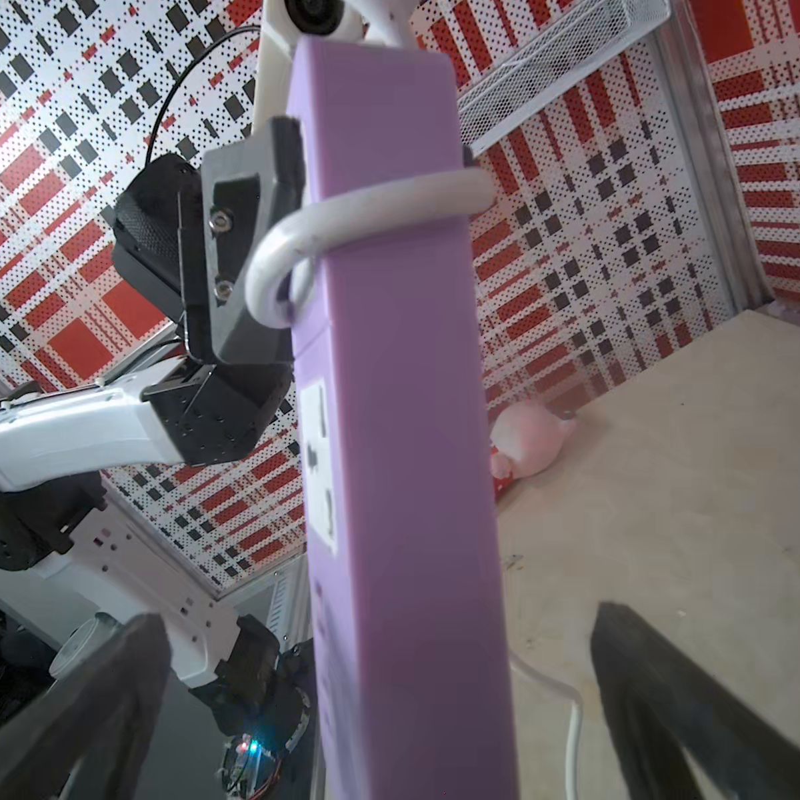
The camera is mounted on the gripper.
With respect to the gripper tips, the lateral displacement of the purple power strip is 0.4 cm right.
In my own camera frame, to point at the purple power strip I have to go up.
From the viewpoint of this photo, the purple power strip is 8.3 cm away.
